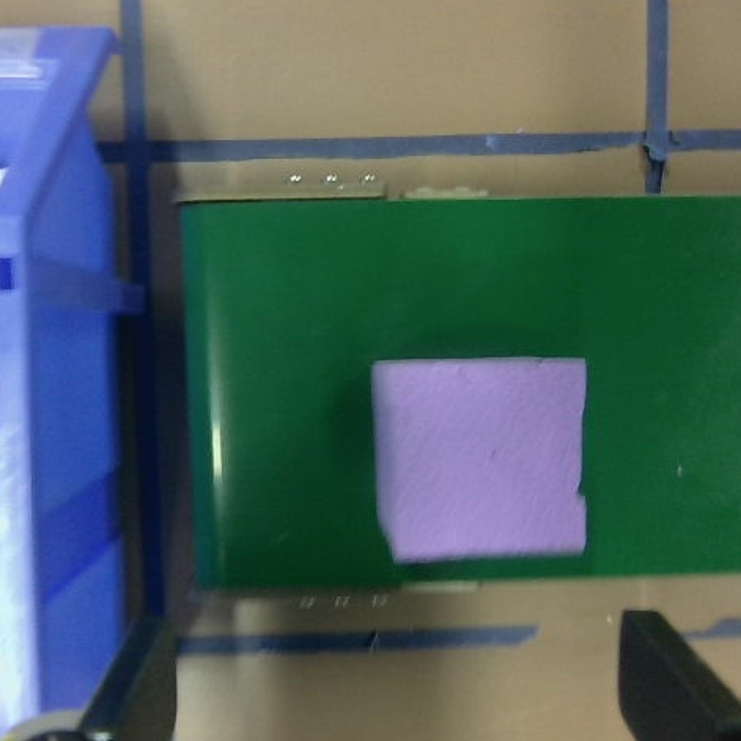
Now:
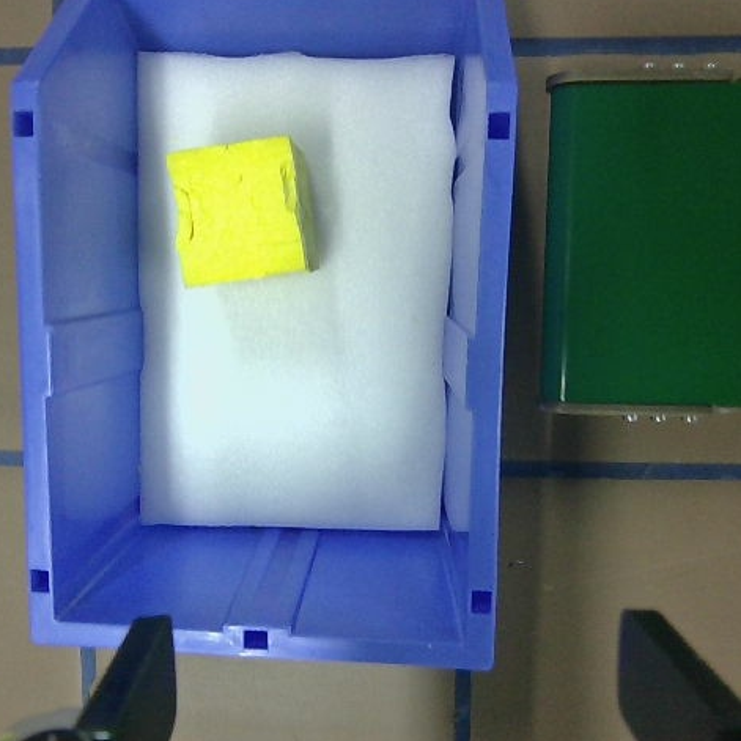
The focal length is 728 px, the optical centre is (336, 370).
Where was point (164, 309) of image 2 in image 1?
out of view
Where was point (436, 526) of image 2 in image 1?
hidden
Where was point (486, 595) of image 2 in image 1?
out of view
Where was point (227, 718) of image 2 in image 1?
out of view
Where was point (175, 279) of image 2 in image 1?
out of view
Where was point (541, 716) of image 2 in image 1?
out of view
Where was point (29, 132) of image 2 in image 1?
out of view
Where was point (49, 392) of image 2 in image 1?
out of view
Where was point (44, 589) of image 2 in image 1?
out of view
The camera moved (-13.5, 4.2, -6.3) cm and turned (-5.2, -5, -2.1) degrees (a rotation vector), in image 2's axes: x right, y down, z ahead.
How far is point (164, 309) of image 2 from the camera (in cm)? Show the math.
Match in image 1: out of view, so can't triangulate
Depth ≈ 40.5 cm
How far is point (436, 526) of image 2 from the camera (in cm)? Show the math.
Match in image 1: hidden, so can't triangulate
Depth ≈ 40.8 cm
